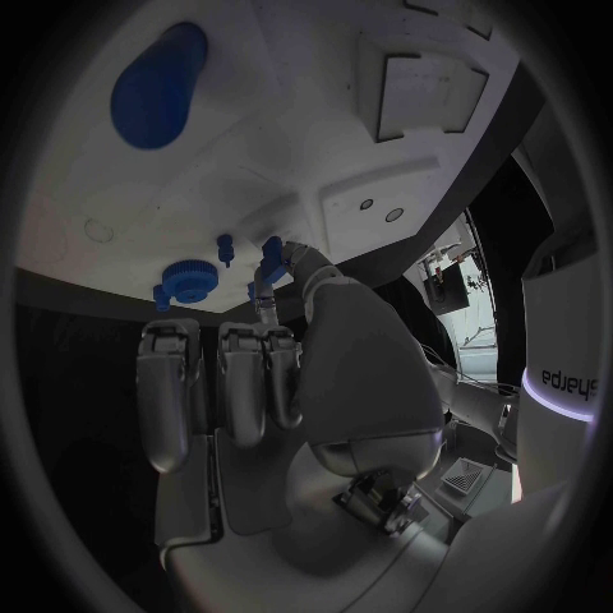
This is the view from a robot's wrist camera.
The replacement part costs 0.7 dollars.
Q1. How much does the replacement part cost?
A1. The replacement part costs 0.7 dollars.

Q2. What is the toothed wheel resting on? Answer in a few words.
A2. On the white surface

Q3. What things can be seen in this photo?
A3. A robot hand, a white work surface, a blue gear, a large rounded blue piece, some smaller blue parts and a white robot arm are in view.

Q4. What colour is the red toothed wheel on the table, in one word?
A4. Blue

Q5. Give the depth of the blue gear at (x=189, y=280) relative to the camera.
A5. 5.8 inches

